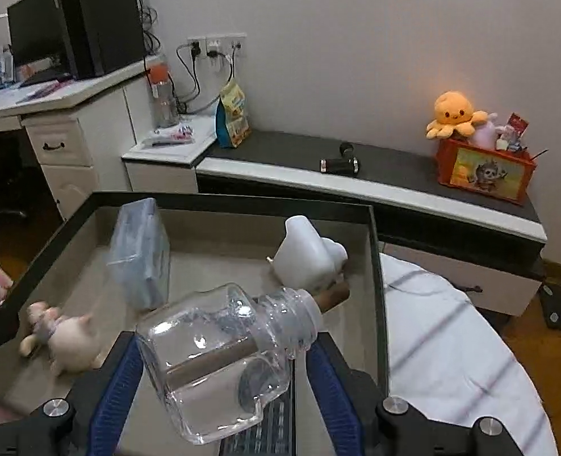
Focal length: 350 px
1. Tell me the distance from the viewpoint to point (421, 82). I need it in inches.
Looks like 42.4 in.
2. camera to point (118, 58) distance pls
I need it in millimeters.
1079 mm from the camera.
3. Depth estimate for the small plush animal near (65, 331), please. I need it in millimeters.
The depth is 207 mm.
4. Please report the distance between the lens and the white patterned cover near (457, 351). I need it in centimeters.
That's 24.0 cm.
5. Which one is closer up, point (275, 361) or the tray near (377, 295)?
That would be point (275, 361).
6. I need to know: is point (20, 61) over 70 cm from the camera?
Yes
